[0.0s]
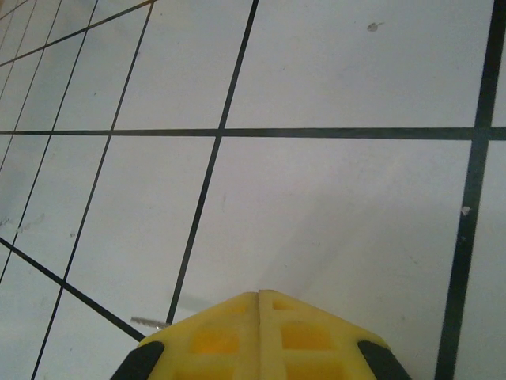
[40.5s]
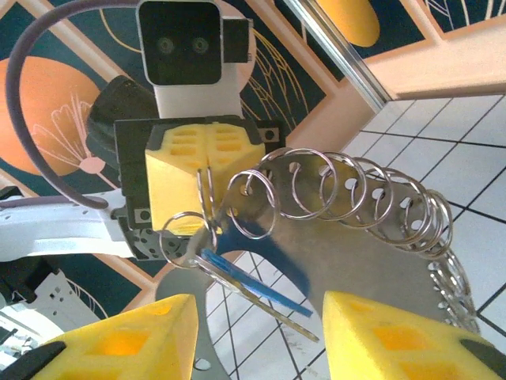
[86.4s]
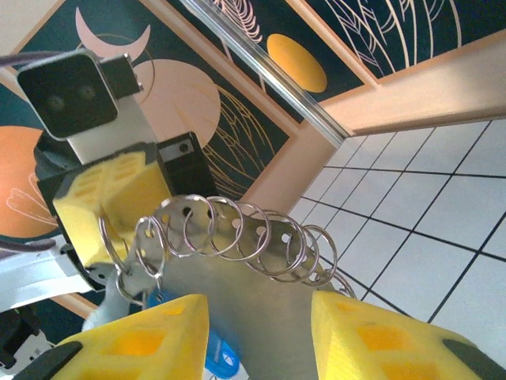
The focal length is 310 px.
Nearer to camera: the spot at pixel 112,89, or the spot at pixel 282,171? Of the spot at pixel 112,89 and the spot at pixel 282,171, the lower depth value goes to the spot at pixel 112,89.
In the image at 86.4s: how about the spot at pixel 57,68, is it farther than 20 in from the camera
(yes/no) No.
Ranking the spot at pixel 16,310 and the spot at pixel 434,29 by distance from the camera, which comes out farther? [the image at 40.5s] Of the spot at pixel 16,310 and the spot at pixel 434,29, the one farther from the camera is the spot at pixel 434,29.
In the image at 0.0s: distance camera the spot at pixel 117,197 The distance between the lens and the spot at pixel 117,197 is 7.2 in.
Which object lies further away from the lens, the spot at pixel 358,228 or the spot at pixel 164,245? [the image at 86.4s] Between the spot at pixel 164,245 and the spot at pixel 358,228, the one that lies farther from the camera is the spot at pixel 358,228.
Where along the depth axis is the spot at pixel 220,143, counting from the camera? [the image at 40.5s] The camera is separated from the spot at pixel 220,143 by 5.4 in.
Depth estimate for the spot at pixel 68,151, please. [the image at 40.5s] Looking through the camera, the spot at pixel 68,151 is about 28.2 in away.
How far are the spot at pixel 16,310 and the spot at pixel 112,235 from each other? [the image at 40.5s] The segment joining the spot at pixel 16,310 and the spot at pixel 112,235 has a length of 8.1 in.
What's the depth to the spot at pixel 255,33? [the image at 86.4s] The depth of the spot at pixel 255,33 is 29.1 in.
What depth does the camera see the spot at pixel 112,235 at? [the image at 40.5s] The distance from the camera to the spot at pixel 112,235 is 11.9 in.
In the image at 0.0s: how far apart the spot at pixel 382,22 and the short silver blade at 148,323 Measured in 3D, the distance from the spot at pixel 382,22 to the short silver blade at 148,323 is 6.1 in.
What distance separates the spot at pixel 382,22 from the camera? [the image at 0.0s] The camera sees the spot at pixel 382,22 at a depth of 4.4 in.
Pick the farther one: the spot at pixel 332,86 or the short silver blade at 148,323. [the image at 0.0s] Of the two, the spot at pixel 332,86 and the short silver blade at 148,323, the farther is the short silver blade at 148,323.
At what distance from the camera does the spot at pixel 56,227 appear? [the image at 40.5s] Relative to the camera, the spot at pixel 56,227 sits at a depth of 12.4 in.
